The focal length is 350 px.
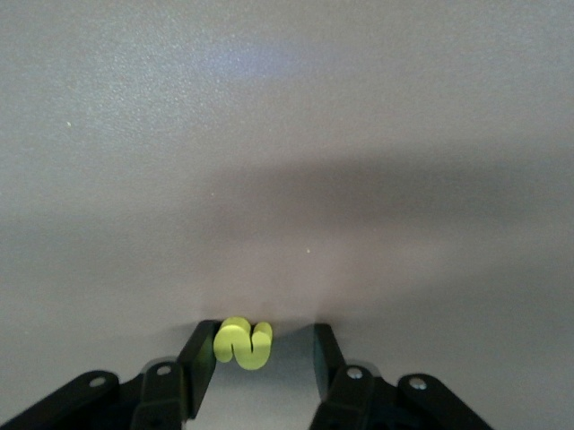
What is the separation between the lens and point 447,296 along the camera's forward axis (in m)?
0.15

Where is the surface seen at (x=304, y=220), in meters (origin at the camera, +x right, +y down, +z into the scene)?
(0.006, 0.002, 0.143)

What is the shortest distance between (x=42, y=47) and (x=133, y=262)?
0.299ft

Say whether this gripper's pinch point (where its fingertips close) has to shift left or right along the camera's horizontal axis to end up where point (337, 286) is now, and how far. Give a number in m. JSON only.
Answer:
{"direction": "right", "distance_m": 0.032}

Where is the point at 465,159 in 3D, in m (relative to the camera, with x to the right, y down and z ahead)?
(0.069, -0.022, 0.135)

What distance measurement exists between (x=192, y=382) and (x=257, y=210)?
0.07m

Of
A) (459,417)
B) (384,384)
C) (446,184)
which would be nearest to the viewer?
(459,417)

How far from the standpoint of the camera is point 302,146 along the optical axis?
0.14m

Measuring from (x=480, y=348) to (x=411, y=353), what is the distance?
0.099 feet

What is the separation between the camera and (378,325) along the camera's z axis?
151mm

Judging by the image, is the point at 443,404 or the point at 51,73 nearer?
the point at 443,404

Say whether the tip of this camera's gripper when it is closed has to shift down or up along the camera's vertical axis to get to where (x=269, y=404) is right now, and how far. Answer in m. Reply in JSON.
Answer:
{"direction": "down", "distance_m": 0.029}

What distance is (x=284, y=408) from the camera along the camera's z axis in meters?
0.16

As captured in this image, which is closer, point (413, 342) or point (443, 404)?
point (443, 404)

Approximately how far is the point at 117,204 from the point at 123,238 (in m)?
0.01

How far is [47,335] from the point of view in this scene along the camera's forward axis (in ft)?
0.53

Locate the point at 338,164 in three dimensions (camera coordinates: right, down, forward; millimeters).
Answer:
(19, -21, 137)

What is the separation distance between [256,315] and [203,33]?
4.58 inches

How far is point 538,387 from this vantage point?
0.15 m

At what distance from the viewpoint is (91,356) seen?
161mm

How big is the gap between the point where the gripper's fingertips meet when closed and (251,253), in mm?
47

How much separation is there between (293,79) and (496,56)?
75 millimetres

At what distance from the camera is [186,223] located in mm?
145

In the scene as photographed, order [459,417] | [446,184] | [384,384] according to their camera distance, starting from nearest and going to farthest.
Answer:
[459,417], [384,384], [446,184]

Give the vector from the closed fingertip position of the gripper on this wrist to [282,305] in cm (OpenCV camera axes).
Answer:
(0.8, -2.1, -1.2)

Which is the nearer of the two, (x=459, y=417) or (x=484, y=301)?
(x=459, y=417)

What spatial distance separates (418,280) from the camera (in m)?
0.15
